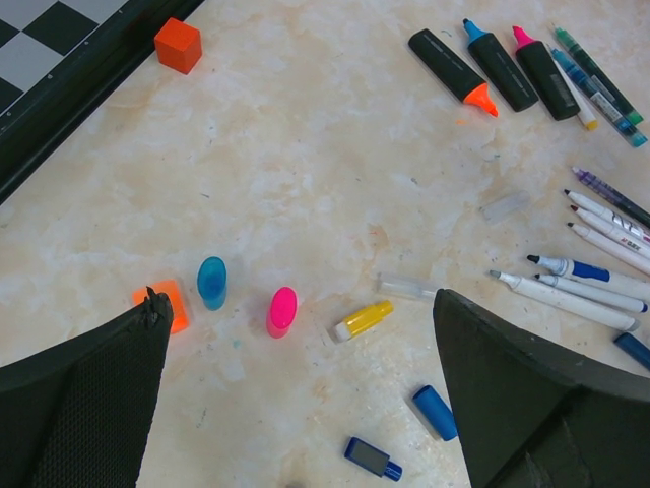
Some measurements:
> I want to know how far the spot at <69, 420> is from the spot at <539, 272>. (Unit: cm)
32.5 cm
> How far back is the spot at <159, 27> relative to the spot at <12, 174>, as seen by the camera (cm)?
6.1 cm
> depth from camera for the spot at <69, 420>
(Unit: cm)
8.2 cm
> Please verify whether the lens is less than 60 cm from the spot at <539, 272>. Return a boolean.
true
